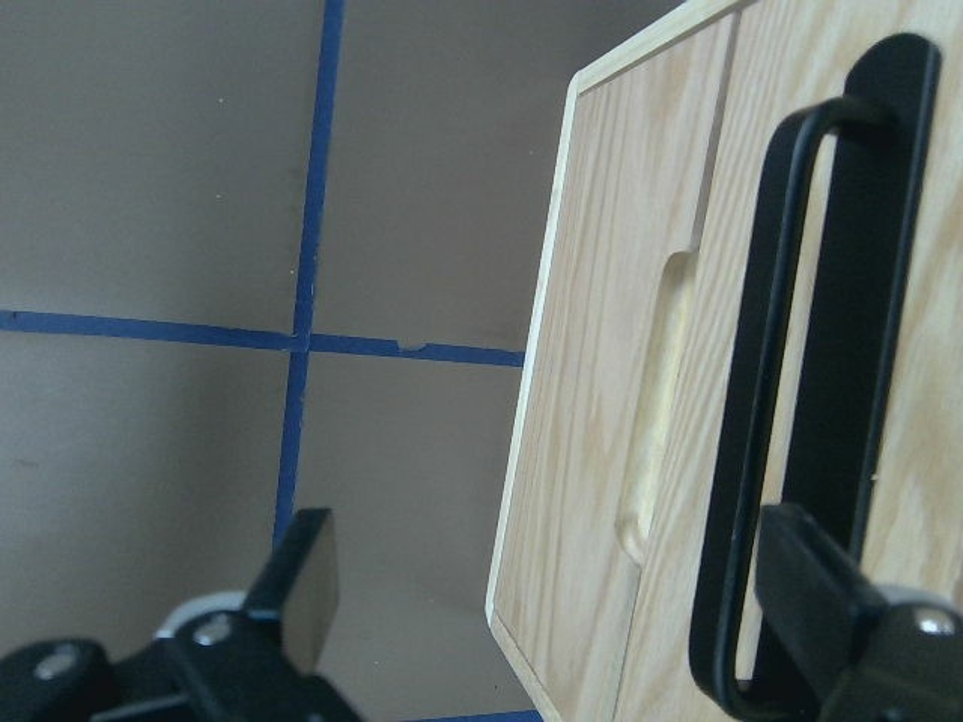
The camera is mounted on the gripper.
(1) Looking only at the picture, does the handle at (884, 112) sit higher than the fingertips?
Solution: yes
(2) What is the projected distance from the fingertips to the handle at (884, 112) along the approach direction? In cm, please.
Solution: 4.5 cm
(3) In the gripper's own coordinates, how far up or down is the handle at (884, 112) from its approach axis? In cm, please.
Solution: up 9.6 cm
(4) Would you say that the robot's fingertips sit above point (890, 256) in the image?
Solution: no
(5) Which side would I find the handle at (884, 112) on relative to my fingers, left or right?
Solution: right
